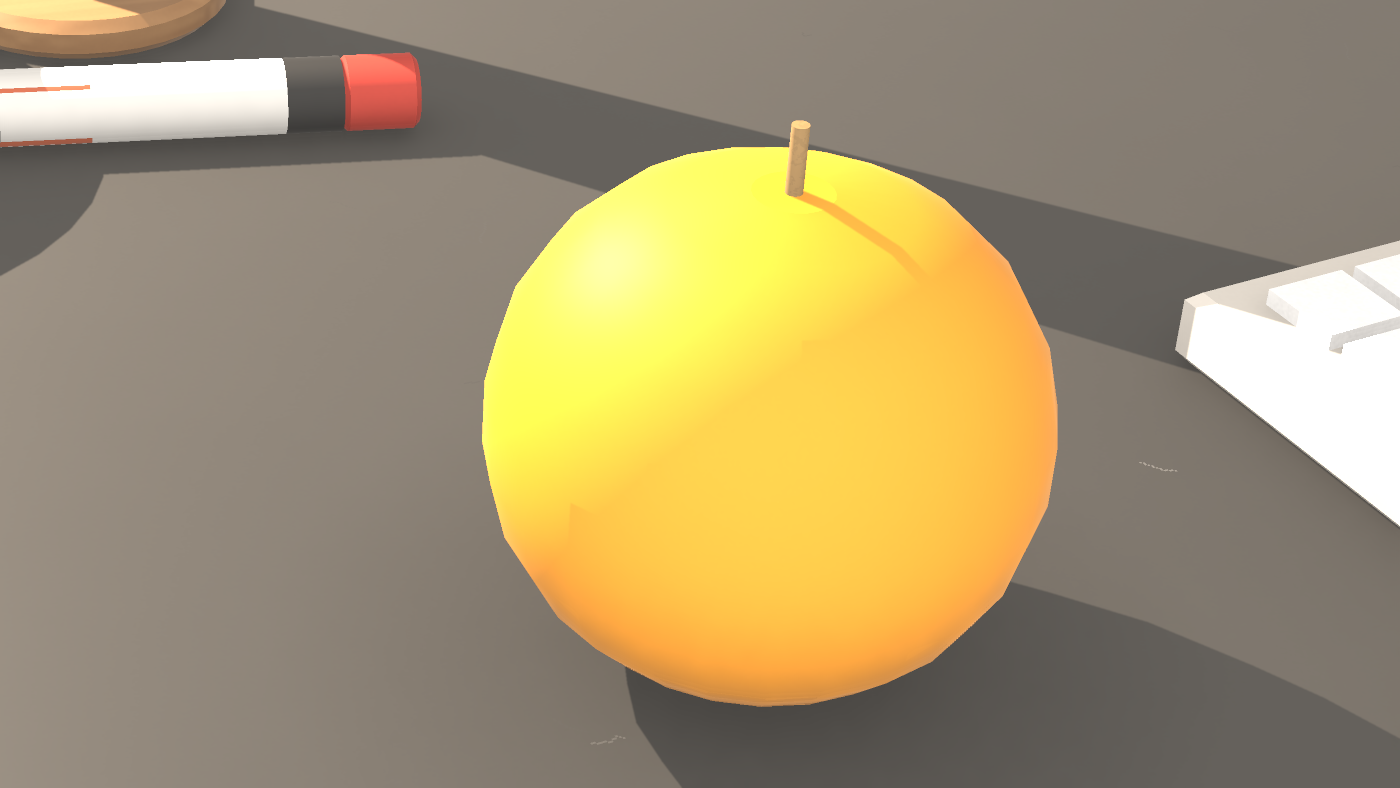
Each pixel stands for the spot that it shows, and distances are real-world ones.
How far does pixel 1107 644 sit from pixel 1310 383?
69 mm

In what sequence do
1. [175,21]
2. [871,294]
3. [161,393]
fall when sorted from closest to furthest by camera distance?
[871,294], [161,393], [175,21]

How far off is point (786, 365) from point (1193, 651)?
0.322ft

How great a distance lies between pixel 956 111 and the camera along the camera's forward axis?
0.599 meters

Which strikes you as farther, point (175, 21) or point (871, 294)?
point (175, 21)

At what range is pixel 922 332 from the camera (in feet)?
1.310

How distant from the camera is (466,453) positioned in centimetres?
48.6

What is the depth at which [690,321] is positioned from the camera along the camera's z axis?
396mm

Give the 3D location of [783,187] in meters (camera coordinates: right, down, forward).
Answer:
(0.011, -0.028, 0.413)

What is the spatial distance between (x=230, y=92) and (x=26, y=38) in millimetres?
52

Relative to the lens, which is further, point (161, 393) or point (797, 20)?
point (797, 20)

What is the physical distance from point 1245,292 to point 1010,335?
0.120m

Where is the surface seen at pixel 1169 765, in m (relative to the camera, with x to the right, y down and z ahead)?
(0.066, 0.052, 0.433)

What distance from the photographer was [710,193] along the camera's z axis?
41.2 centimetres

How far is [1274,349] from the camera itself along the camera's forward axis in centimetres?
50.5

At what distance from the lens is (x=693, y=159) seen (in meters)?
0.425

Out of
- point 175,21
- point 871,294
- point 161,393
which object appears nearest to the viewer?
point 871,294

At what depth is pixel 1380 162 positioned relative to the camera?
0.594 m

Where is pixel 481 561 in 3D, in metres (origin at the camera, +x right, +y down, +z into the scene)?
(-0.033, 0.025, 0.462)

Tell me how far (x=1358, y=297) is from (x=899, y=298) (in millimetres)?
142

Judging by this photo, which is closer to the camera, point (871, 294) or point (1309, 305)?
point (871, 294)

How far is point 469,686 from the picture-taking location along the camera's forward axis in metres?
0.436

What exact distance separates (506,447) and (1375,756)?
0.132 meters
